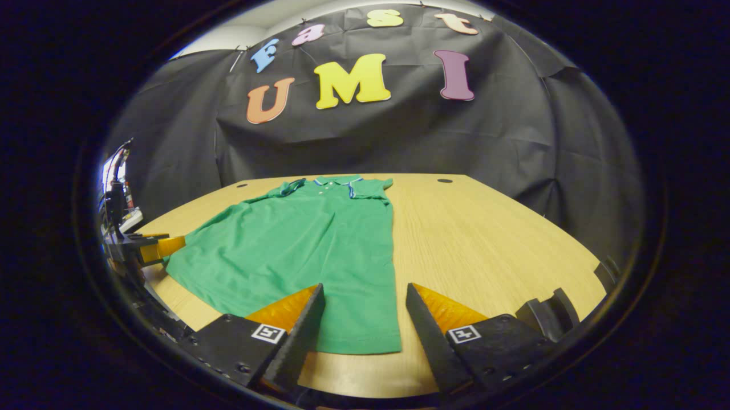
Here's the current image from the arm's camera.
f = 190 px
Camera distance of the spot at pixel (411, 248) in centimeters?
25.2 centimetres
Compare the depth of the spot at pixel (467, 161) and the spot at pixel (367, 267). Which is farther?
the spot at pixel (467, 161)
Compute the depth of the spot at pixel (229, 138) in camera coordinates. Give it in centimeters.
79.2 centimetres
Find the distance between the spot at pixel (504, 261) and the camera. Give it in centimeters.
19.4 centimetres
